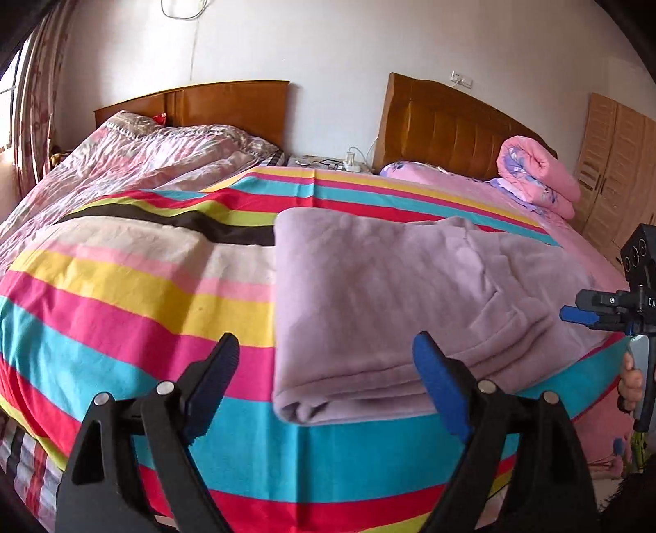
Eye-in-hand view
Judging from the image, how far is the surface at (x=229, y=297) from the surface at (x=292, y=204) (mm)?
208
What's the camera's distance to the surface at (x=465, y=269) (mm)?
232
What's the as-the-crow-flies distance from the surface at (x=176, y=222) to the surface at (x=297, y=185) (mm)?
233
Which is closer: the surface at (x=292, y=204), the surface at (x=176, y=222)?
surface at (x=176, y=222)
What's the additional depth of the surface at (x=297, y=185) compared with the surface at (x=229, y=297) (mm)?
233
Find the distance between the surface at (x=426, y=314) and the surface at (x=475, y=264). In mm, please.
102
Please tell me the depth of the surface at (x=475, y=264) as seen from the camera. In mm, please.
233
